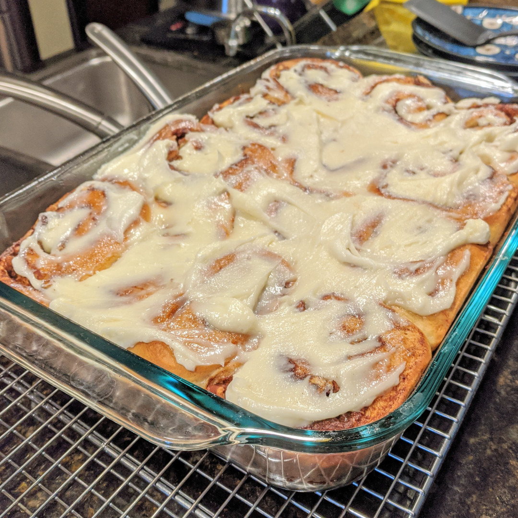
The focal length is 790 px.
Q1. Which one is more distant from the lens: pixel (6, 411) or the metal pan handle @ (129, 64)?
A1. The metal pan handle @ (129, 64)

Q2. Estimate the camera's range to pixel (406, 187). A rough figure will do.
A2. 69 cm

Q3. Find the depth of pixel (308, 383). A rough figure will do.
A3. 54 cm

Q4. depth of pixel (340, 53)
A rough figure will do.
A4. 88 cm

Q5. distance from the metal pan handle @ (129, 64) to pixel (340, 53)? A rough figure will do.
A5. 23 cm

Q6. If I drew a straight line from pixel (406, 187) to pixel (6, 411), how long would it be? A rough figure will do.
A6. 37 cm

